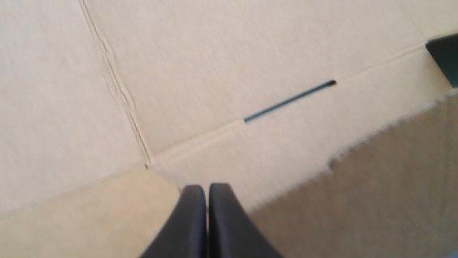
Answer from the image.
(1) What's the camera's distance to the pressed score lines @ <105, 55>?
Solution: 24.6 cm
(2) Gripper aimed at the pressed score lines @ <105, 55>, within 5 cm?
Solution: Nope
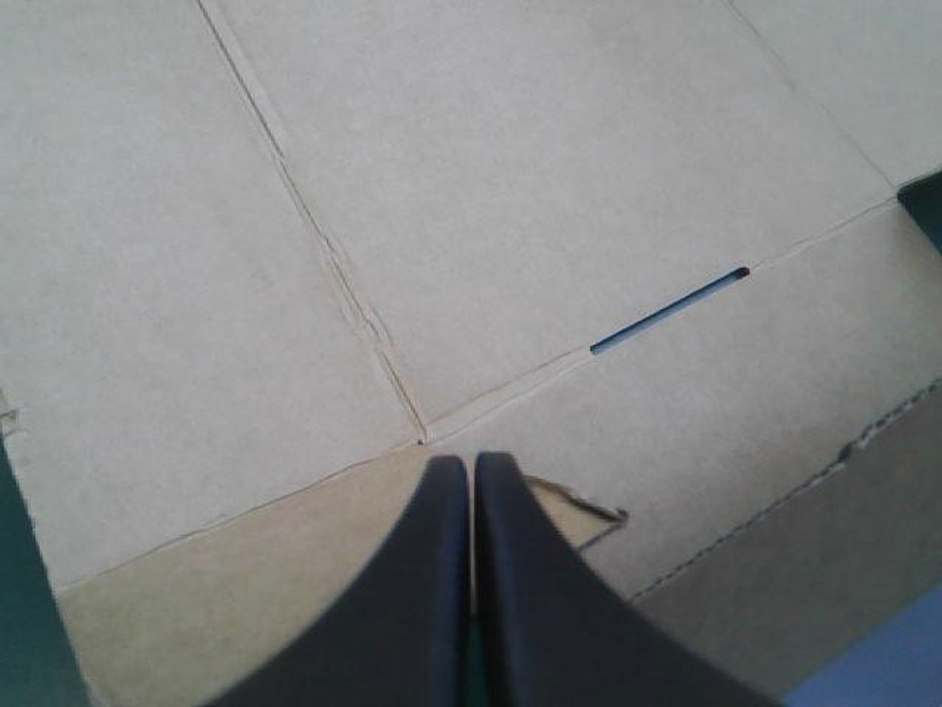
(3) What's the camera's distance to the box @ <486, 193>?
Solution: 25.0 cm
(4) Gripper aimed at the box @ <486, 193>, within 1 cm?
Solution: Nope
